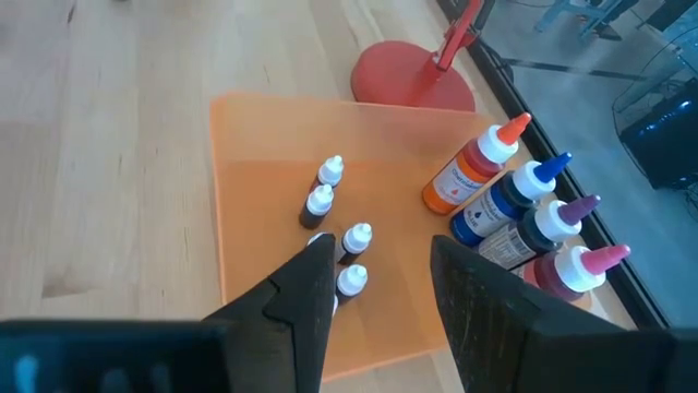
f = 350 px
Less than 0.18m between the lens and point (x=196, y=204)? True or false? false
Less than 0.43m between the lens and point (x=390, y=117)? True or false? true
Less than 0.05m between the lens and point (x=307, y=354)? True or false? false
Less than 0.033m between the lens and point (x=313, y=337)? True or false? false
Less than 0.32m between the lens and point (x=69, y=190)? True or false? true
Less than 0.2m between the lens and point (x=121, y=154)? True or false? false
